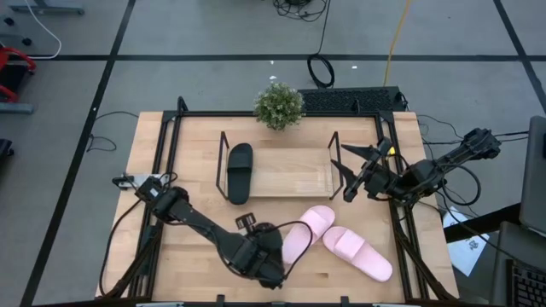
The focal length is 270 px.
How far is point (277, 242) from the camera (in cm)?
73.5
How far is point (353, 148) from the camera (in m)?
0.647
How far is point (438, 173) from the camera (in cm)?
58.4
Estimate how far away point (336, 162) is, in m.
0.669
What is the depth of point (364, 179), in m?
0.662
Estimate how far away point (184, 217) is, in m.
0.632
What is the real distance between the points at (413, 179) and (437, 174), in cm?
4.8
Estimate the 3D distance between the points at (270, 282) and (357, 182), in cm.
32.0
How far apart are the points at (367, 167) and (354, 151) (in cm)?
5.4
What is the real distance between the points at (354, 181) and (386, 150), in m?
0.101
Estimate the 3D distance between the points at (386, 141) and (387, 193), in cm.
13.0
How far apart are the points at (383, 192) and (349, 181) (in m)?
0.083
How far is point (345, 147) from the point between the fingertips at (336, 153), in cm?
2.8
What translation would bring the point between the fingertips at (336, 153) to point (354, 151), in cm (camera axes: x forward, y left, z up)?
-1.9, -3.8, 0.4
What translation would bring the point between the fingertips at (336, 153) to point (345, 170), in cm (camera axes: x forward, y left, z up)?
-0.3, -2.0, -4.2
